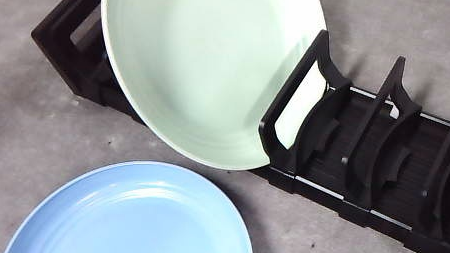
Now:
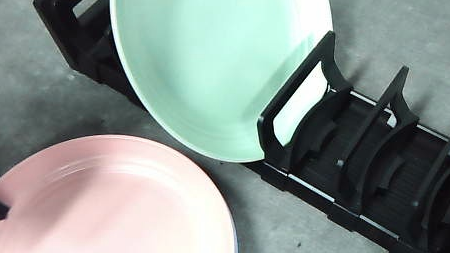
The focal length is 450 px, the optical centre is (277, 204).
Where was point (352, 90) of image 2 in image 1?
[351, 86]
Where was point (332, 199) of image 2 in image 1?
[341, 197]
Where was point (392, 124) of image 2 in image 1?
[395, 115]
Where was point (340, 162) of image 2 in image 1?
[344, 159]
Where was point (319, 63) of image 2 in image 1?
[315, 63]
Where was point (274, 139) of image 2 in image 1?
[278, 143]
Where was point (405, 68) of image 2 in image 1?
[401, 58]
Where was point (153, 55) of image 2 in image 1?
[150, 73]
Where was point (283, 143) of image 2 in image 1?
[287, 146]
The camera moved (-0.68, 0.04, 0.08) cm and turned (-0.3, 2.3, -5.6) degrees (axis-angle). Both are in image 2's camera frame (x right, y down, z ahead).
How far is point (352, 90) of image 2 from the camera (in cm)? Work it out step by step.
Match in image 1: (351, 86)
Lens distortion: small
Corrected for the turn = (351, 86) rotated by (0.3, -2.3, 5.6) degrees = (344, 91)
Parallax in x = 344 - 352 = -8 px, too small to triangulate
Estimated depth ≈ 40.5 cm
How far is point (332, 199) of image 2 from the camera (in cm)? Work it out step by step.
Match in image 1: (341, 197)
Lens distortion: small
Corrected for the turn = (341, 197) rotated by (0.3, -2.3, 5.6) degrees = (323, 200)
Parallax in x = 323 - 332 = -9 px, too small to triangulate
Estimated depth ≈ 35.9 cm
